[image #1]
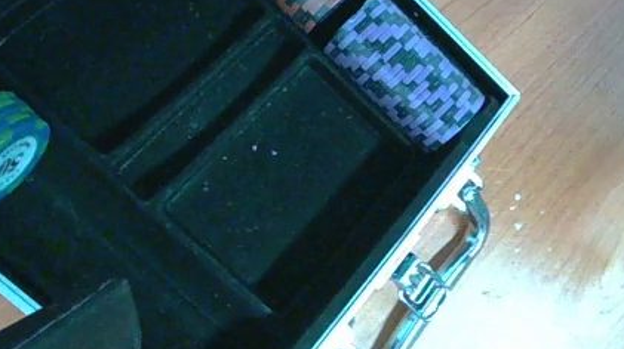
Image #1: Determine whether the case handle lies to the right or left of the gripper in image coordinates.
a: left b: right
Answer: b: right
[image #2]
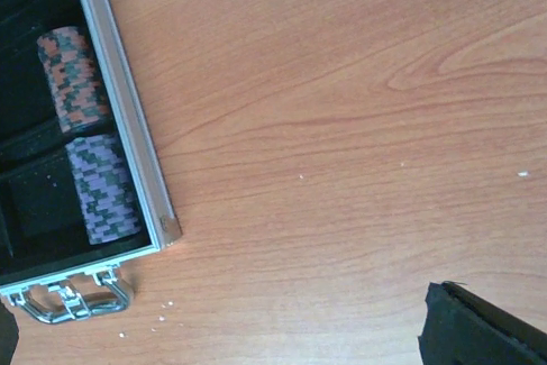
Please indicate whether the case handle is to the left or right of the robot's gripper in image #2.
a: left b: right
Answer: a: left
